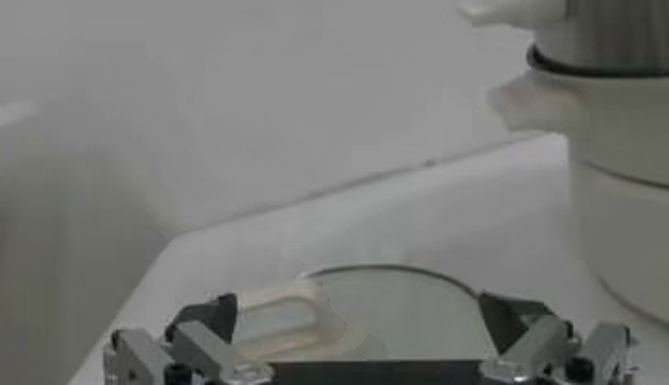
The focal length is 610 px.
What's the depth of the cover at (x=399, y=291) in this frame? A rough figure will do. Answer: 0.46 m
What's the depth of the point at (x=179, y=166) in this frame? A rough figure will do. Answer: 0.72 m
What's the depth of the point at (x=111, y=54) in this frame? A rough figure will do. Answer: 0.68 m
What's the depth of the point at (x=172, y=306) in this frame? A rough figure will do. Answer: 0.55 m
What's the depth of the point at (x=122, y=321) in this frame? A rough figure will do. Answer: 0.56 m
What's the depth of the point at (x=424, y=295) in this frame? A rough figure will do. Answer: 0.44 m
